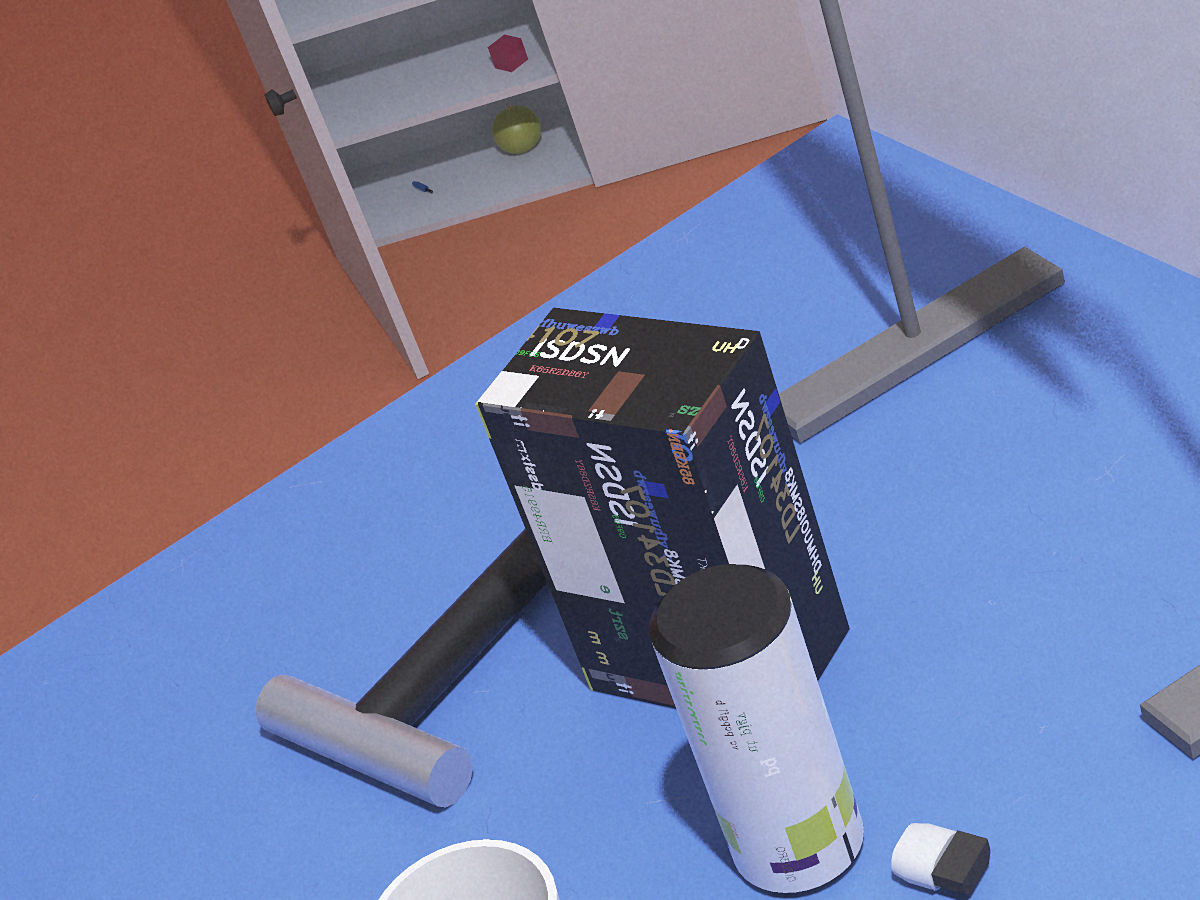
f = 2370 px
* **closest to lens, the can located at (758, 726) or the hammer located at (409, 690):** can
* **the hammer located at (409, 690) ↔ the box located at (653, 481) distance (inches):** 7
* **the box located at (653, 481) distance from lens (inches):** 36
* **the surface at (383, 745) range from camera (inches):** 40
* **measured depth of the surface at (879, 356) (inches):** 45
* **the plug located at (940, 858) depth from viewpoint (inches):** 35
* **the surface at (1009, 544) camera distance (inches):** 41
